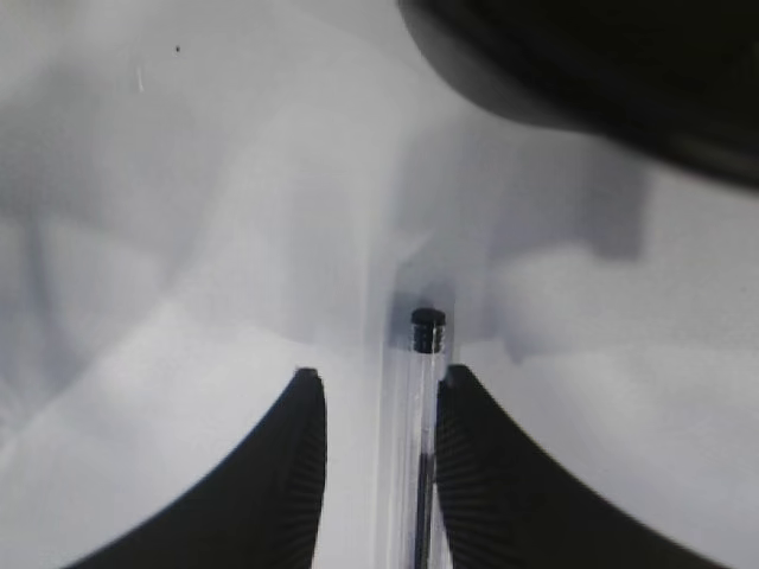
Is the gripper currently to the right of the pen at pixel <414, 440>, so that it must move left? No.
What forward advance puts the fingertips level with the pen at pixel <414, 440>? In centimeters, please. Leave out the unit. 1.9
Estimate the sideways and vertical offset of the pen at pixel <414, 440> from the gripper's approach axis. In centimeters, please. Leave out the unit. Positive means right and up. 1.0, -3.2
